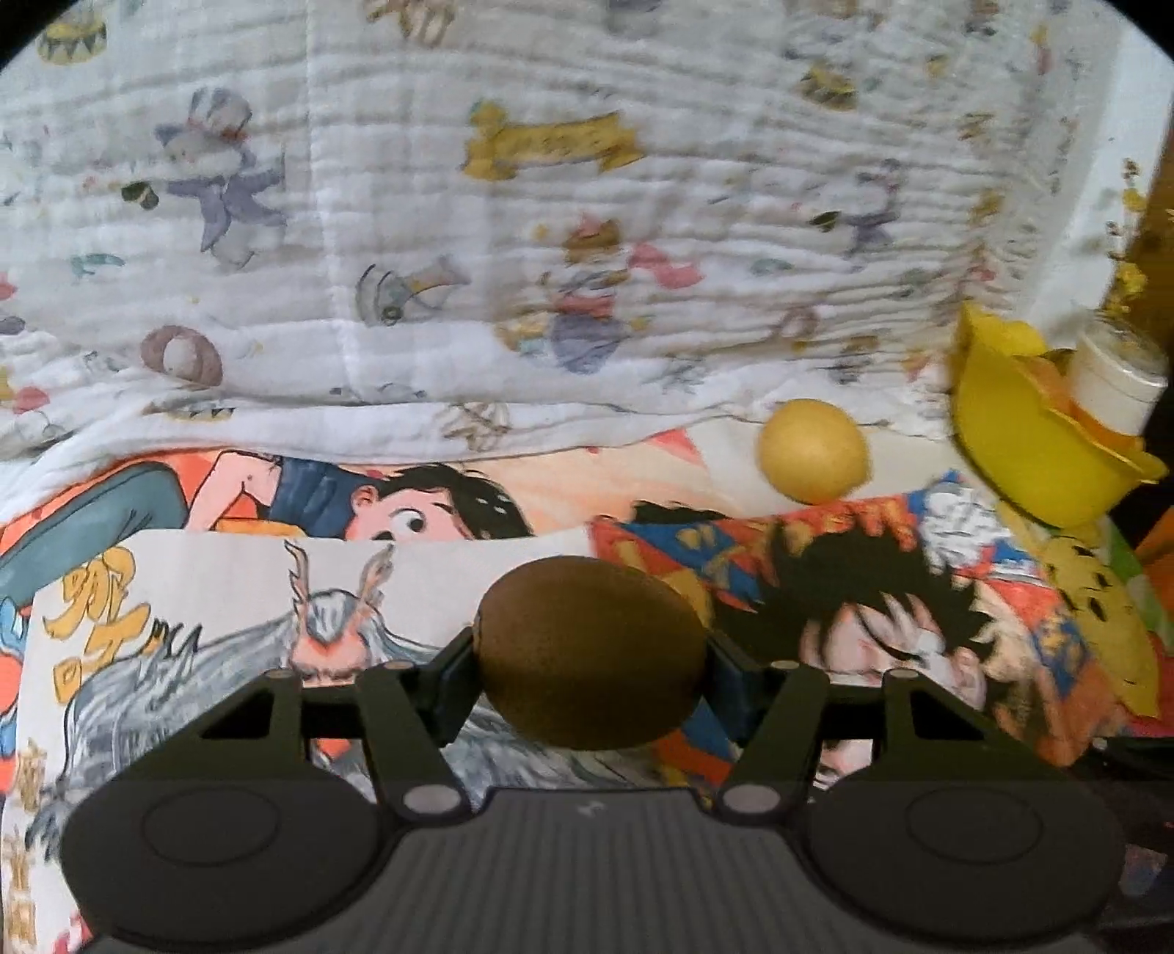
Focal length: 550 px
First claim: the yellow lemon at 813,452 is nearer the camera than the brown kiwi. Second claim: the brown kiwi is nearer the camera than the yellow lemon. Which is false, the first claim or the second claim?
the first claim
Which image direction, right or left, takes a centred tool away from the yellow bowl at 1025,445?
left
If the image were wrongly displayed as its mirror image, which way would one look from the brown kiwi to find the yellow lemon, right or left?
left
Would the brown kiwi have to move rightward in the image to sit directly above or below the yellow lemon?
yes
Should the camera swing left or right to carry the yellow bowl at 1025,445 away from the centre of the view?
left
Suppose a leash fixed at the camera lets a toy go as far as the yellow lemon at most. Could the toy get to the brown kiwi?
yes
